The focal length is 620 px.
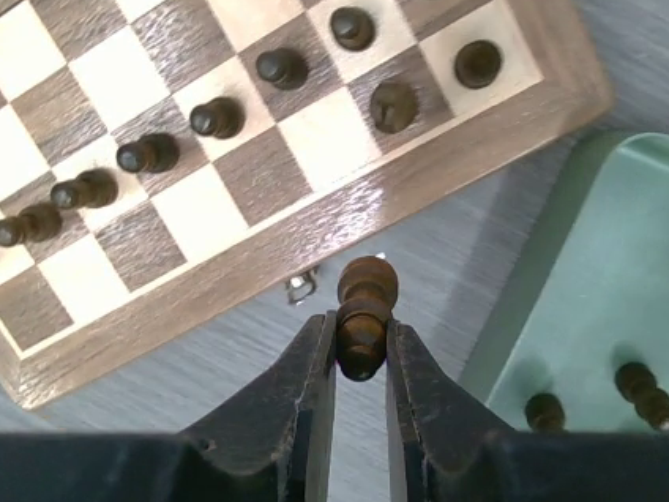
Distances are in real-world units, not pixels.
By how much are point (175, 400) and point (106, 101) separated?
143mm

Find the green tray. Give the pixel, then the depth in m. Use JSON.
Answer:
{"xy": [606, 248], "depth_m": 0.252}

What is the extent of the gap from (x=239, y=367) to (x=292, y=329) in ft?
0.108

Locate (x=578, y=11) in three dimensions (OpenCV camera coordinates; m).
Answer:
(0.085, -0.084, 0.212)

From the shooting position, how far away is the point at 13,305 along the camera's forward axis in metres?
0.276

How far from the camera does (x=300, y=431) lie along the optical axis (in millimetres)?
82

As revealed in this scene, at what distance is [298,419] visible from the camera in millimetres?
87

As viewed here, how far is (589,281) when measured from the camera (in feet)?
0.841

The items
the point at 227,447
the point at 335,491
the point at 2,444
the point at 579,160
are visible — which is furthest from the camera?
the point at 335,491

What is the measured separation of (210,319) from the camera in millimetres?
264

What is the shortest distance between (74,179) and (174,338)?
7.7 centimetres

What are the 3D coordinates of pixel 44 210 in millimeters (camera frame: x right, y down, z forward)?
(-118, -16, 258)

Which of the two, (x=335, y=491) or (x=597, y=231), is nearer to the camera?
(x=597, y=231)

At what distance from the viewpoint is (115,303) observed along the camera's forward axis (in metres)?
0.268

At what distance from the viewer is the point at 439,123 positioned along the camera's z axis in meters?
0.229

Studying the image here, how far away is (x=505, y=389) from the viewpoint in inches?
10.79

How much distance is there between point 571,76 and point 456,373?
0.444 ft

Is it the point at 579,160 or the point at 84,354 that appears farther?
the point at 84,354
